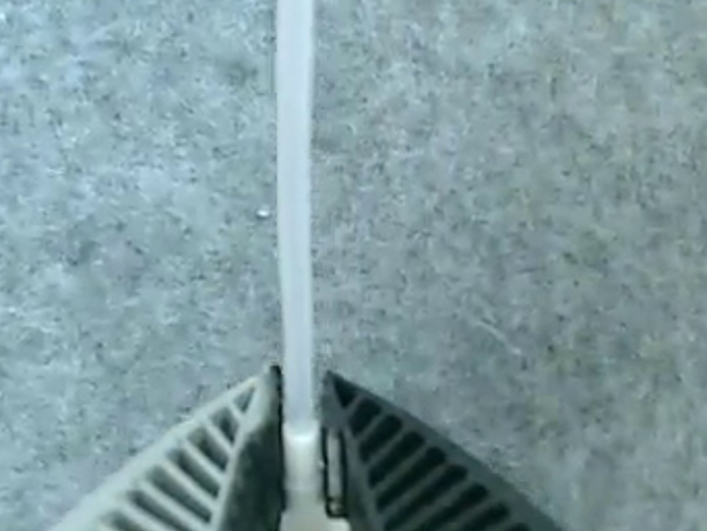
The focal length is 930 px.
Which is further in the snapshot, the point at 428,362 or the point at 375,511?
the point at 428,362

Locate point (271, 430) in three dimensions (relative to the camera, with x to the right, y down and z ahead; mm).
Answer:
(-11, 22, 125)

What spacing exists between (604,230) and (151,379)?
105 millimetres

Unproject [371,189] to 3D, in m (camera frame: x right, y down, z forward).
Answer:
(0.004, -0.016, 0.198)

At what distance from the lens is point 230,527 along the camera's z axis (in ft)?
0.339

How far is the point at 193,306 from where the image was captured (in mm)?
189

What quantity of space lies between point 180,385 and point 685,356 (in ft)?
0.377

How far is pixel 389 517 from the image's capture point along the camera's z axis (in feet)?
0.344

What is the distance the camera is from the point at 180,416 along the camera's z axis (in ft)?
0.614

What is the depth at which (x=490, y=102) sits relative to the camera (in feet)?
0.672

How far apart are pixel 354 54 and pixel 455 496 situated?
0.117 metres

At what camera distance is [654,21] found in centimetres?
21.5

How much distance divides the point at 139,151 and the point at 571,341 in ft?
0.333

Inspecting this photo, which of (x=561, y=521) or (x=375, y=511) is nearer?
(x=375, y=511)

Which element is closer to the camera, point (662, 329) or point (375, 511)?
point (375, 511)

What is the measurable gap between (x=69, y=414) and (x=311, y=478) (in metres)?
0.072

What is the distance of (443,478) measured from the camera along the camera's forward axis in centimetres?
11.0

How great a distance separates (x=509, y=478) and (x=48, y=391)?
0.098 m

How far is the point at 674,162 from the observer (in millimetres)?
215

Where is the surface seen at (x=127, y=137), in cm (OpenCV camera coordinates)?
(-4.5, -2.5, 18.7)

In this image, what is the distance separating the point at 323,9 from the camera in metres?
0.197
